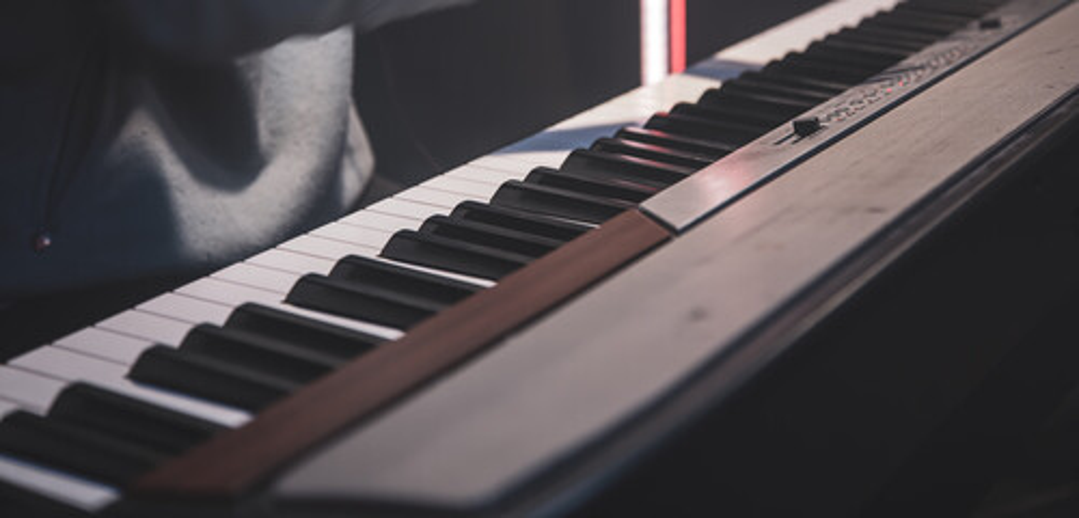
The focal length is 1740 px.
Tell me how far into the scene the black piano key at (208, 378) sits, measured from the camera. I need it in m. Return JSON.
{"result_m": 0.60}
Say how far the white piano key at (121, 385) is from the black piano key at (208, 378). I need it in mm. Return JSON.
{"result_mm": 31}
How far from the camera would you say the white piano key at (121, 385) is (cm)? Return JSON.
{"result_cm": 61}
